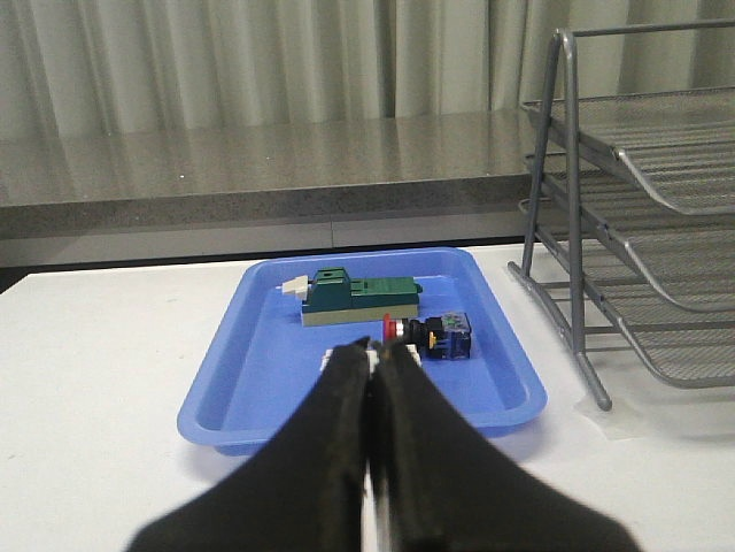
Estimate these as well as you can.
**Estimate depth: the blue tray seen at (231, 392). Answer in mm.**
about 468 mm

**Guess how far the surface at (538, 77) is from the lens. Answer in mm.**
about 1217 mm

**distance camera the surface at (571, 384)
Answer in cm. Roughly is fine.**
about 46 cm

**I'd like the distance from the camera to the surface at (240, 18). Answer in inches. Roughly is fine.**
about 45 in

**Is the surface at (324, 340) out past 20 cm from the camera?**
yes

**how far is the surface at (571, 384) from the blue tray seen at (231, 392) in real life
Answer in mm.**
about 278 mm

